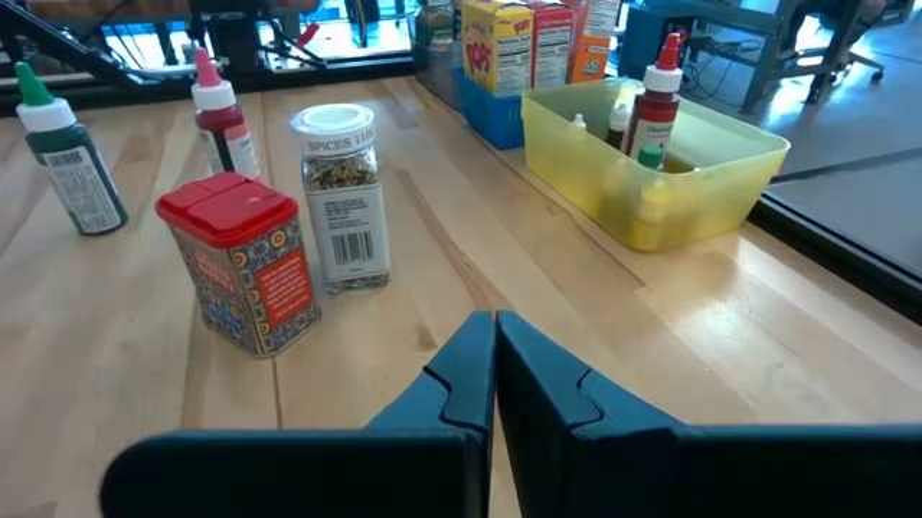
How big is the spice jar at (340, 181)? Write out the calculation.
Real size ~ 11.2 cm
Edge pixels: (329, 105), (357, 289)
Size in pixels = sqrt((357 - 329)**2 + (289 - 105)**2) = 186 px
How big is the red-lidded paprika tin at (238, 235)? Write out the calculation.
Real size ~ 9.9 cm
Edge pixels: (212, 176), (287, 344)
Size in pixels = sqrt((287 - 212)**2 + (344 - 176)**2) = 184 px
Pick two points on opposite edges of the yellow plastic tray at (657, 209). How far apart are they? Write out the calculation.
Real size ~ 19.3 cm
Edge pixels: (523, 119), (750, 210)
Size in pixels = sqrt((750 - 523)**2 + (210 - 119)**2) = 245 px
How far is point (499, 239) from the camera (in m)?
0.348
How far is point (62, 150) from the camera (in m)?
0.315
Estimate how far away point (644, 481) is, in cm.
4.3
